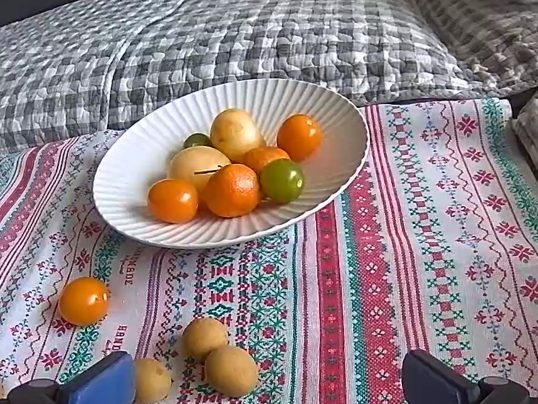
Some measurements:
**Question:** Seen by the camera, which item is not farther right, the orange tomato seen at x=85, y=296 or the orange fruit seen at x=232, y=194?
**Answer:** The orange tomato

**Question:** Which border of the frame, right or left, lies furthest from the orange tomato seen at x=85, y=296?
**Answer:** Right

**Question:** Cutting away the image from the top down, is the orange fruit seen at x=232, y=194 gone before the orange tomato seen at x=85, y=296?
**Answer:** Yes

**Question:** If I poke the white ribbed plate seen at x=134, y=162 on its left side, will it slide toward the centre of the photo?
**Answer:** Yes

